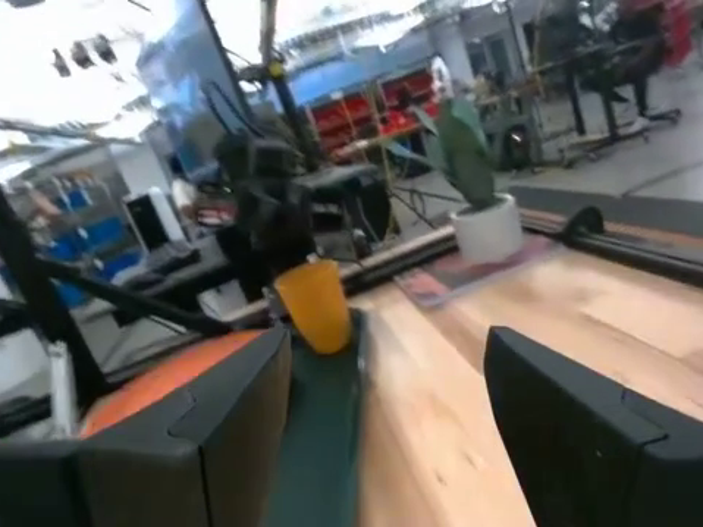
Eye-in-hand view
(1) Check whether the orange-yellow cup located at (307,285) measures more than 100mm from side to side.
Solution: Nope
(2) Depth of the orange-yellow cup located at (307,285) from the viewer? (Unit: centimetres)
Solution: It's about 58.2cm away.
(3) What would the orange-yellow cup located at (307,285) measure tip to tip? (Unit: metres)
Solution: It's 0.118m long.
